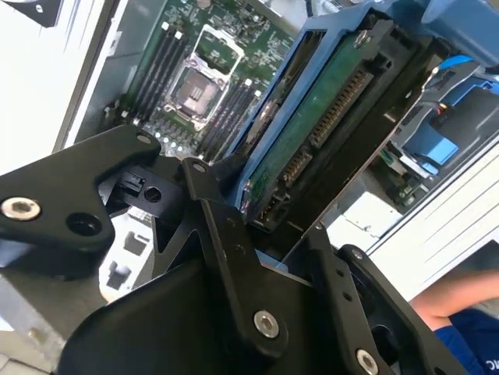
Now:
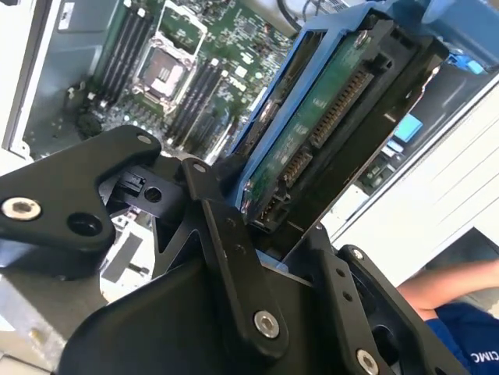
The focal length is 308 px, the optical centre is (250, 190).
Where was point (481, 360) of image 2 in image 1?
[496, 367]
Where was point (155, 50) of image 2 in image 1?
[189, 70]
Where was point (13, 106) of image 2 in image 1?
[61, 129]
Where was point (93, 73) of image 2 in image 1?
[126, 92]
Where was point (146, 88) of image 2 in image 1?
[178, 106]
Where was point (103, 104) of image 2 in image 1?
[135, 122]
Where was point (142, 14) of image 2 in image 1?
[179, 36]
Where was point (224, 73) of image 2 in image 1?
[258, 92]
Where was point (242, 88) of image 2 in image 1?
hidden
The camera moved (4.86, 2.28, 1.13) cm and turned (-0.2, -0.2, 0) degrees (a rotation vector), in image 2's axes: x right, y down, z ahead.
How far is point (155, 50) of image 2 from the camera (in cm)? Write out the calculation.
Same point in image 1: (189, 70)
Lens distortion: small
Without the rotation = (189, 70) rotated by (0.2, 0.2, 0) degrees = (190, 69)
Shift in x = 190 − 155 = 35 px
Pixels from centre = 190 − 250 = -60 px
Depth = (focal length × move right − pixels from centre × move ahead) / shift = (308 × 4.86 − (-60) × 1.13) / 35 = (1496.88 − (-67.8)) / 35 = 1564.68 / 35 = 44.7 cm
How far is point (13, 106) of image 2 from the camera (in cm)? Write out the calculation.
Same point in image 1: (61, 129)
Lens distortion: small
Without the rotation = (61, 129) rotated by (0.2, 0.2, 0) degrees = (62, 128)
Shift in x = 62 − 13 = 49 px
Pixels from centre = 62 − 250 = -188 px
Depth = (focal length × move right − pixels from centre × move ahead) / shift = (308 × 4.86 − (-188) × 1.13) / 49 = (1496.88 − (-212.44)) / 49 = 1709.32 / 49 = 34.9 cm
